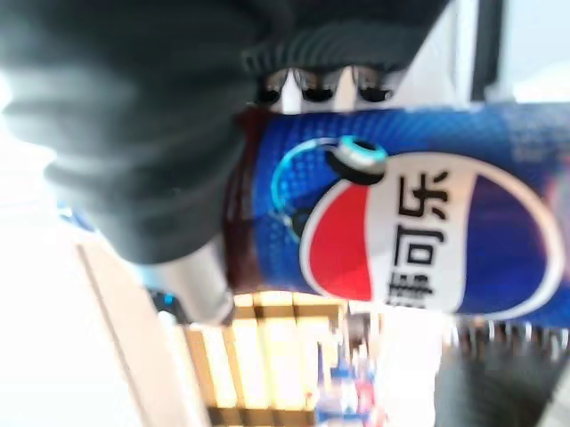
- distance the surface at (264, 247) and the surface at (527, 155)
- About 68 millimeters.
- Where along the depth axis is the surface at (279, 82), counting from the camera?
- About 105 millimeters.
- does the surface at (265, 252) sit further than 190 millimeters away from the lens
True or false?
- False.
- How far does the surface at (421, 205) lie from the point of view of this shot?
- About 66 millimeters.
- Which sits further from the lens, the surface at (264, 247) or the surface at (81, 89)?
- The surface at (264, 247).
